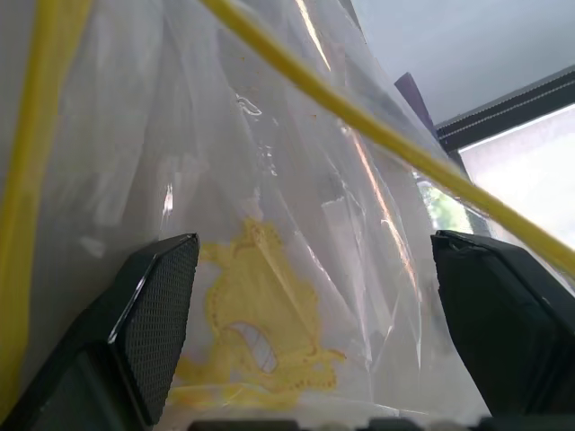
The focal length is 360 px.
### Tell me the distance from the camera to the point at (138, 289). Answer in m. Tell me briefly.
Around 0.07 meters.

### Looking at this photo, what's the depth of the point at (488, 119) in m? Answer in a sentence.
The depth is 0.71 meters.

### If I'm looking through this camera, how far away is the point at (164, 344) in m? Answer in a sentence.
Its depth is about 0.08 meters.

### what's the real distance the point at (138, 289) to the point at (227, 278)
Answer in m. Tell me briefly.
roughly 0.06 meters

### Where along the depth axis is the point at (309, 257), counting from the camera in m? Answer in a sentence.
The point at (309, 257) sits about 0.16 meters away.

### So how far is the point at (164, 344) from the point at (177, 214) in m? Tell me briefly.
Roughly 0.05 meters in a straight line.

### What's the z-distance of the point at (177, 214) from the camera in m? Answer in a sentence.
It's roughly 0.11 meters from the lens.

